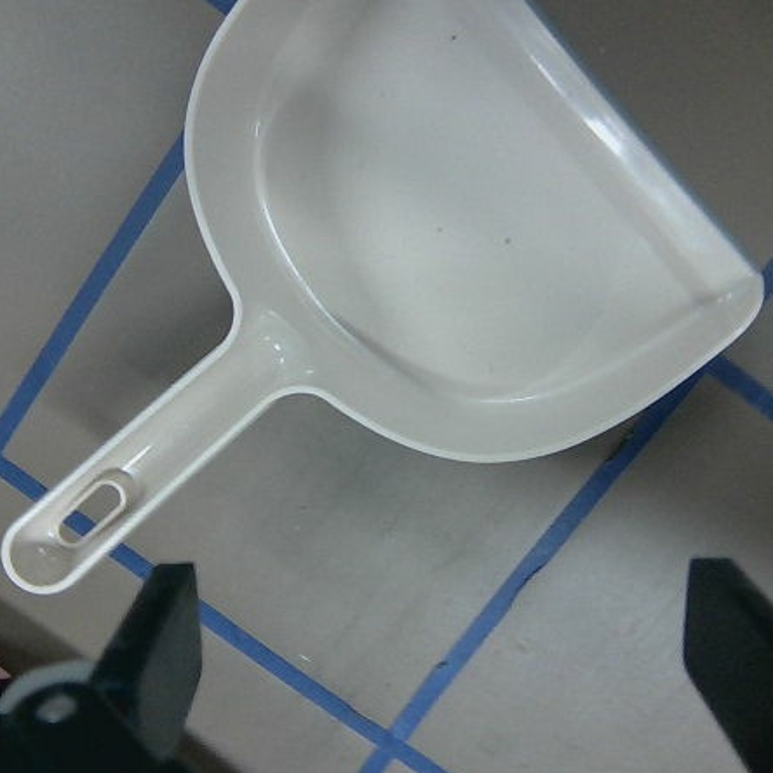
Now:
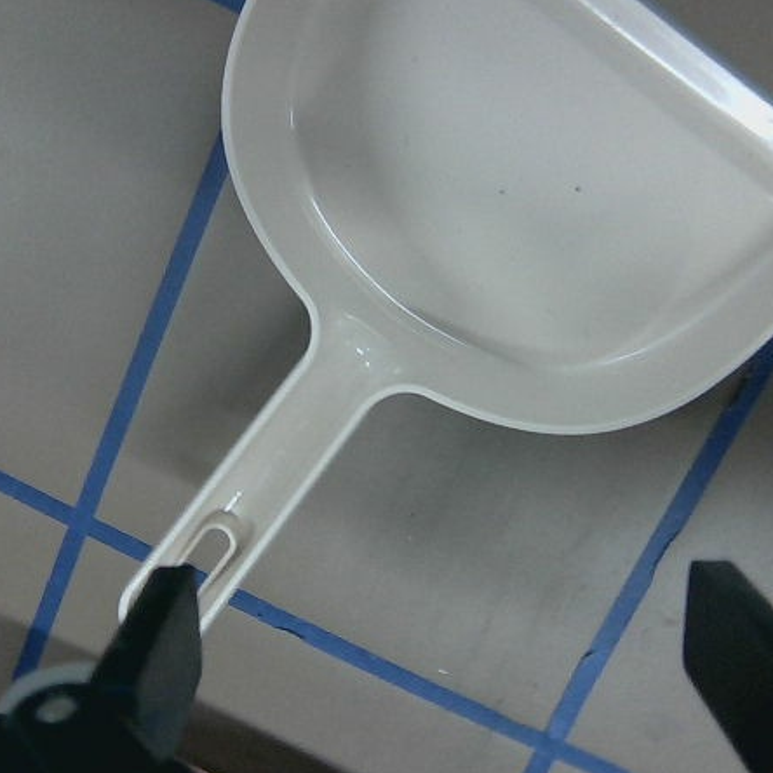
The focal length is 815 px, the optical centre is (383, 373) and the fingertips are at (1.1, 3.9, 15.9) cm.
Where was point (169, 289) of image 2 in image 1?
[114, 255]
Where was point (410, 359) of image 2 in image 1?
[323, 364]
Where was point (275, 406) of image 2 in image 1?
[188, 382]
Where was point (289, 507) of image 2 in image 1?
[181, 478]
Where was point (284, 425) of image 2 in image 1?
[195, 401]
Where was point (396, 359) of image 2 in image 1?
[309, 361]
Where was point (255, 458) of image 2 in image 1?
[159, 427]
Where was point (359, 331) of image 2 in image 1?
[280, 329]
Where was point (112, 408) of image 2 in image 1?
[39, 352]
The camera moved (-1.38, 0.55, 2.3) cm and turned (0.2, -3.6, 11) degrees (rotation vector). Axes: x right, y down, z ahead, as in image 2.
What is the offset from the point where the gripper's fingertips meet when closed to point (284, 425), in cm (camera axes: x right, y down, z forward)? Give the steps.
In image 1: (195, 401)
Lens distortion: small
Without the rotation = (195, 401) rotated by (-0.2, 3.6, -11) degrees = (257, 434)
Shift in x = 257 − 284 = -27 px
Pixels from centre = 257 − 383 = -126 px
Depth = (focal length × move right − pixels from centre × move ahead) ÷ shift = (815 × (-1.38) − (-126) × 2.3) ÷ (-27) = (-1124.7 − (-289.8)) ÷ (-27) = -834.9 ÷ (-27) = 30.9 cm
Right of the camera = (x − centre x) × depth ÷ focal length = (284 − 383) × 30.9 ÷ 815 = -3.8 cm
Down from the camera = (y − centre y) × depth ÷ focal length = (425 − 373) × 30.9 ÷ 815 = 2.0 cm
From the fingertips = (right, down, depth) − fingertips = (-3.8, 2.0, 30.9) − (1.1, 3.9, 15.9) = (-4.9, -1.9, 15.0) cm
Between the fingers? no
